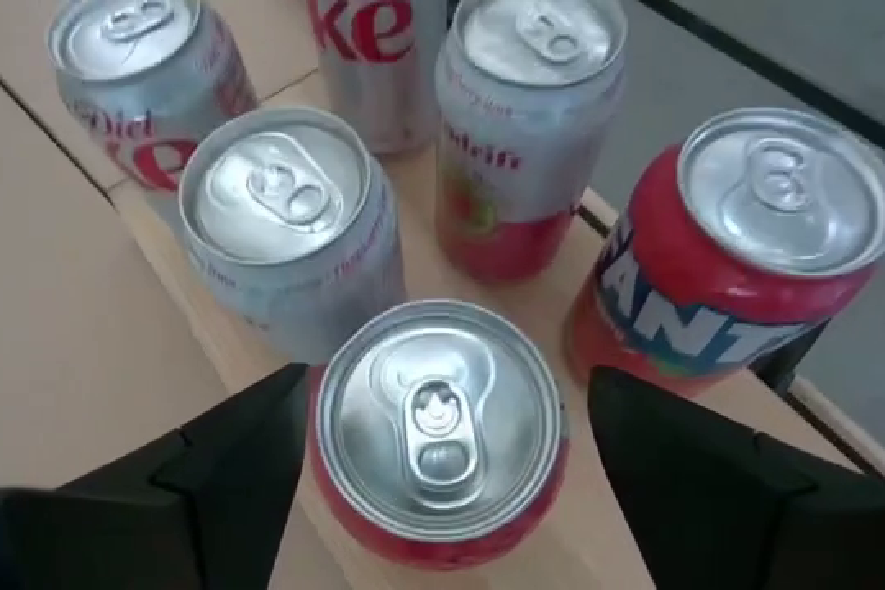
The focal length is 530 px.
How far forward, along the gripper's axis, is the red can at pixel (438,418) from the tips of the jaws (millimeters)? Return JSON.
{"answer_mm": 7}

